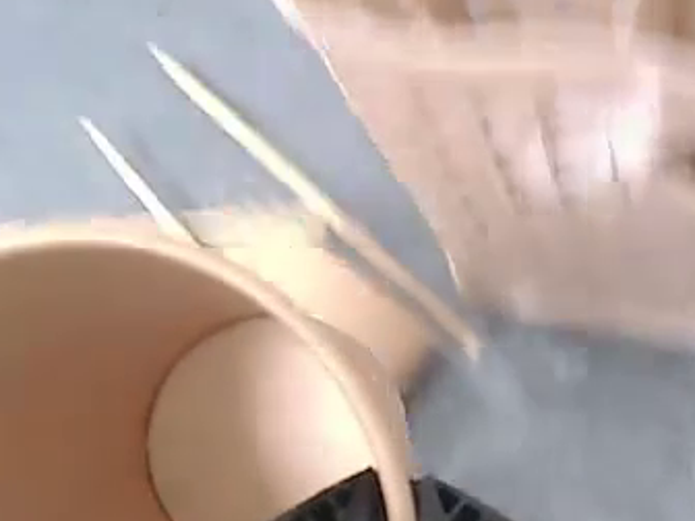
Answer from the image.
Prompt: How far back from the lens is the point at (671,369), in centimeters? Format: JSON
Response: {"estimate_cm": 30.9}

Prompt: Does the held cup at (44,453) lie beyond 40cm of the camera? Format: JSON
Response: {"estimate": false}

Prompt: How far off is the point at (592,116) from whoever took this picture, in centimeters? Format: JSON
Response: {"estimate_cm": 19.1}

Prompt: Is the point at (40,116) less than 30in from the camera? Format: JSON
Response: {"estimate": true}

